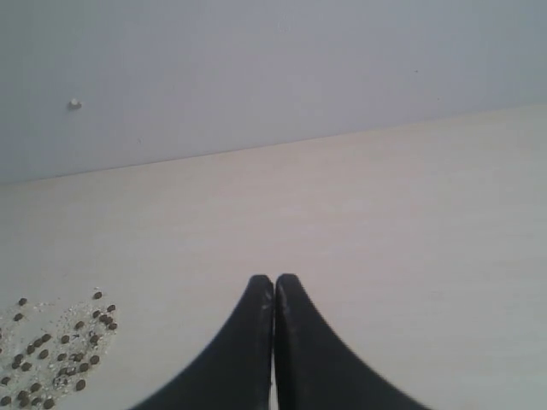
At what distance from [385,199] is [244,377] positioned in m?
0.451

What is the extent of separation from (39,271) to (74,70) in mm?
335

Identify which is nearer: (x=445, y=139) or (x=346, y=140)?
(x=445, y=139)

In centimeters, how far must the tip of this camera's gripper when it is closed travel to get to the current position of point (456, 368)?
24.5

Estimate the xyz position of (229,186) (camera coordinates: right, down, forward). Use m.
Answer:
(-0.062, -0.004, 0.611)

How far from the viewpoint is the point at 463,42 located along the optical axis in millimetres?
566

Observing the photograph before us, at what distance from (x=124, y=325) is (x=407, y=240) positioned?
0.958ft

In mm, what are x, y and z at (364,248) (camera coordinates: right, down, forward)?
(95, 61, 432)

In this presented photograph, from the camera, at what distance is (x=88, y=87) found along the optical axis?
2.281 ft

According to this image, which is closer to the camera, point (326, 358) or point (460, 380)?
point (326, 358)

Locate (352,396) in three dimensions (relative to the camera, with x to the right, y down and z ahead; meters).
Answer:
(0.012, 0.031, 0.064)

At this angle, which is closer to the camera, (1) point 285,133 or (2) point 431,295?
(2) point 431,295

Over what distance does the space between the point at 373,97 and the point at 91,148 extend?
1.634 feet

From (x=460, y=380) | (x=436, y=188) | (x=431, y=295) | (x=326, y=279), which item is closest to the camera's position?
(x=460, y=380)

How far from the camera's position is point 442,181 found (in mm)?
507

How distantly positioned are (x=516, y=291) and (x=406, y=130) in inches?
13.50

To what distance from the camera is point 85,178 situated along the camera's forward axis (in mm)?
742

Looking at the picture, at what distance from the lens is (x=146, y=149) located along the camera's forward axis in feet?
2.451

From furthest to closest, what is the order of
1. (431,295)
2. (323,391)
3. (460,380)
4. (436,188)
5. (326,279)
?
(436,188), (326,279), (431,295), (460,380), (323,391)

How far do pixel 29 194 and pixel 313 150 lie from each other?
1.612 ft

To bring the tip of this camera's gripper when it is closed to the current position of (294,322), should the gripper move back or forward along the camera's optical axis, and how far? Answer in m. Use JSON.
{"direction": "back", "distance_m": 0.030}

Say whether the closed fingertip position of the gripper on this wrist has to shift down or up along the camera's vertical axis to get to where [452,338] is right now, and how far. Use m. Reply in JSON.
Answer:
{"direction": "down", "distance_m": 0.082}

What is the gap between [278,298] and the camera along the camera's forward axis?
0.101 metres

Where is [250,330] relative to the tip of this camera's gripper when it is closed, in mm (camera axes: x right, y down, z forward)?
(-4, -3, -34)

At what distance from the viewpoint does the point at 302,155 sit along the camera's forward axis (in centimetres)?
64.8

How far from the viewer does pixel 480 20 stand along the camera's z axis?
54.6 cm

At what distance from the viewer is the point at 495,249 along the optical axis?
393mm
